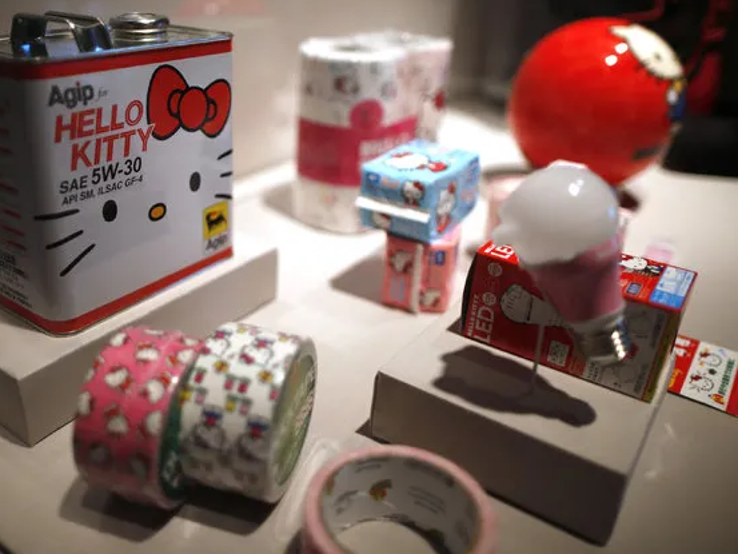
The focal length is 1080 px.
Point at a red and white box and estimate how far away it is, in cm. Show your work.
Location: (547, 333)
Endpoints: (465, 303), (675, 333)
Apparent span = √((675 − 465)² + (333 − 303)²) = 212 px
True span ≈ 15.4 cm
Distance from the camera = focal length × true span ÷ apparent span = 1080 × 15.4 ÷ 212 = 78.5 cm
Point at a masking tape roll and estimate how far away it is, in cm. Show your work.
Location: (135, 415)
Endpoints: (124, 497), (146, 327)
Apparent span = √((146 − 124)² + (497 − 327)²) = 171 px
True span ≈ 11.1 cm
Distance from the camera = focal length × true span ÷ apparent span = 1080 × 11.1 ÷ 171 = 70.1 cm
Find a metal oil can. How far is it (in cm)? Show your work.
Location: (92, 159)
Endpoints: (79, 330), (100, 20)
Apparent span = √((100 − 79)² + (330 − 20)²) = 311 px
True span ≈ 23.0 cm
Distance from the camera = focal length × true span ÷ apparent span = 1080 × 23.0 ÷ 311 = 79.9 cm
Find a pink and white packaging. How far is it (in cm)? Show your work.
Location: (346, 124)
Endpoints: (320, 227), (364, 46)
Apparent span = √((364 − 320)² + (227 − 46)²) = 186 px
True span ≈ 18.9 cm
Distance from the camera = focal length × true span ÷ apparent span = 1080 × 18.9 ÷ 186 = 109.7 cm
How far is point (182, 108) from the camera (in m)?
0.835
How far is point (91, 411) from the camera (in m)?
0.698
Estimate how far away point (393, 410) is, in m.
0.796
